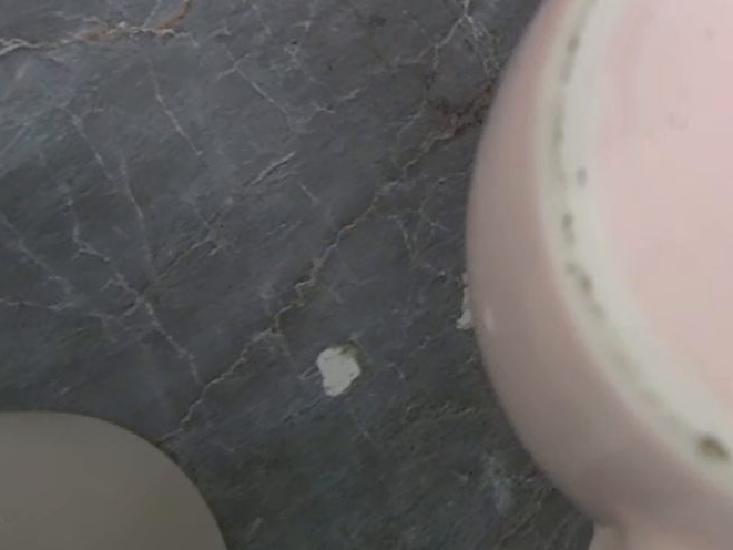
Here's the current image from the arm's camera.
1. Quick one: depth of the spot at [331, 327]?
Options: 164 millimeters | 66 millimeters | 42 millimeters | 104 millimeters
164 millimeters
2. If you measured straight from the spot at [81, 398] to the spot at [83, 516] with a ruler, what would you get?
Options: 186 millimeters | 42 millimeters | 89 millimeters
42 millimeters
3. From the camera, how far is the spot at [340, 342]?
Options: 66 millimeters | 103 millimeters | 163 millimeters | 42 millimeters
163 millimeters
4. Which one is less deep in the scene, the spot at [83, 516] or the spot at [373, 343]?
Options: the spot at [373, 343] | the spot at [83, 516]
the spot at [83, 516]
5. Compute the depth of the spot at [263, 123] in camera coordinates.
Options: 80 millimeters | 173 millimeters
173 millimeters
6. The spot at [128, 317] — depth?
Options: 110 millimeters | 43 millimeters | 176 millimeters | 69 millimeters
176 millimeters
